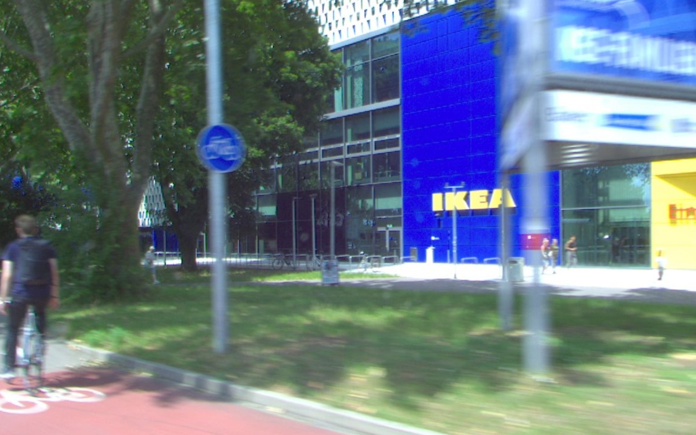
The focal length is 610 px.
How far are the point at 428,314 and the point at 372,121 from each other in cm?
3256

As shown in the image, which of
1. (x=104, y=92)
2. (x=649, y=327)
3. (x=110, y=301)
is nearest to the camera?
(x=649, y=327)

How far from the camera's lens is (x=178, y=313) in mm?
11367

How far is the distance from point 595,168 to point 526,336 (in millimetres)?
2375

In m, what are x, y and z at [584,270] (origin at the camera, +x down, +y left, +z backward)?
(2.53, -11.81, -30.06)

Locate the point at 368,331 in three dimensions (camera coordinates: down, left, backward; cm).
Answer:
(155, -29, -859)

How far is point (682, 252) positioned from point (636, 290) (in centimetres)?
884

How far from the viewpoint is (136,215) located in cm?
1435

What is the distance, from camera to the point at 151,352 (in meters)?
8.20

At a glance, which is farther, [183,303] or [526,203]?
[526,203]

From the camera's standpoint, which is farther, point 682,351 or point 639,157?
point 639,157

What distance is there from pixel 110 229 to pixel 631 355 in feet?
35.5

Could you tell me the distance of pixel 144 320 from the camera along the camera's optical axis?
10.7 m

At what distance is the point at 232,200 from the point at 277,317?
2864 centimetres

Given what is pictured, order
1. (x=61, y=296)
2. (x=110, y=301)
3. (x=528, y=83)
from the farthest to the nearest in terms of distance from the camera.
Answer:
1. (x=110, y=301)
2. (x=61, y=296)
3. (x=528, y=83)

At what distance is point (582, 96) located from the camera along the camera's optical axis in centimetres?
647

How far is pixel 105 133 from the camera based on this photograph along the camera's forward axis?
38.9ft

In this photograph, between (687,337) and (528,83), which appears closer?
(528,83)

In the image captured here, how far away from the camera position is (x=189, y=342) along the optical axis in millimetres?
8492

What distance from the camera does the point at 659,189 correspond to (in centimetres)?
2845

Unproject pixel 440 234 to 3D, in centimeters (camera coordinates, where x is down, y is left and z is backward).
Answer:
(100, -577, -3752)

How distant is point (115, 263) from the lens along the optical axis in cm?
1370

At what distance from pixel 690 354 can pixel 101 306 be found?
428 inches
